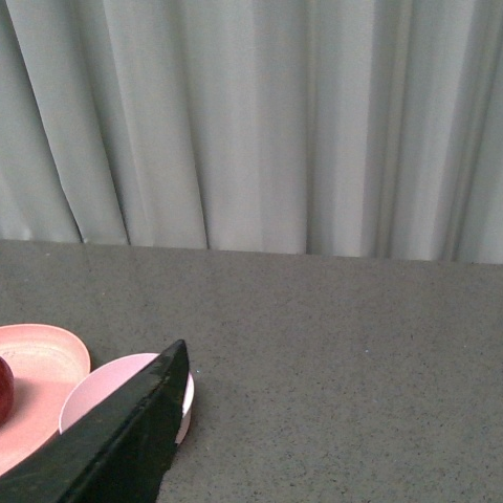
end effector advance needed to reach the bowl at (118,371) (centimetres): 24
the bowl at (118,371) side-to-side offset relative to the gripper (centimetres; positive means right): -21
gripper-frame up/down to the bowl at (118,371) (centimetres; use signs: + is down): +26
